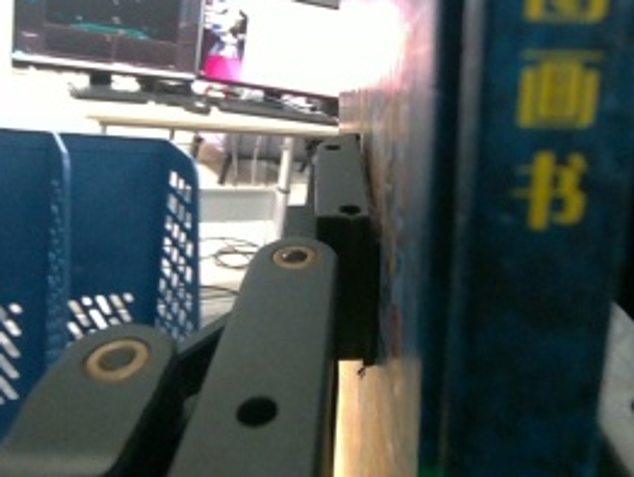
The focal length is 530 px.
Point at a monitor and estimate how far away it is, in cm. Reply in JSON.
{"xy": [107, 18], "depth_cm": 171.5}
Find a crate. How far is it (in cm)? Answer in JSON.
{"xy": [18, 233], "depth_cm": 38.2}
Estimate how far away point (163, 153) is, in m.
0.425
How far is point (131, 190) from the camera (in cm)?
42.1
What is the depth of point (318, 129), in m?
1.878
